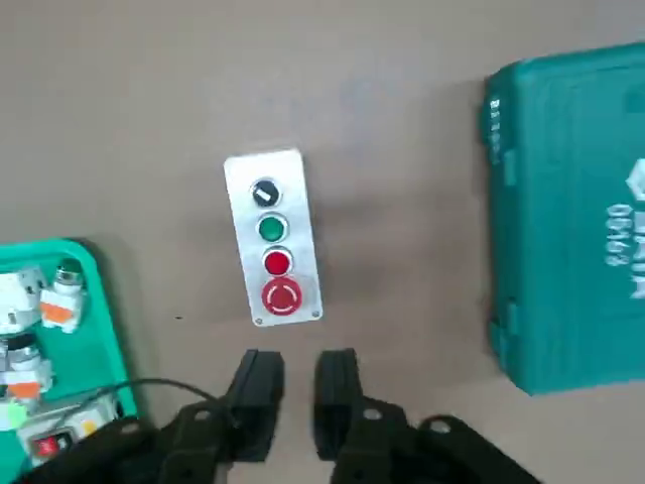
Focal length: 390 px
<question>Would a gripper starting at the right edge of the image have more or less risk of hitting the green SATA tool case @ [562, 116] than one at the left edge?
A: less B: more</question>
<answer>B: more</answer>
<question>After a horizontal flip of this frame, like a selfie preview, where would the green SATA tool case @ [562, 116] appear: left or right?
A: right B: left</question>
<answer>B: left</answer>
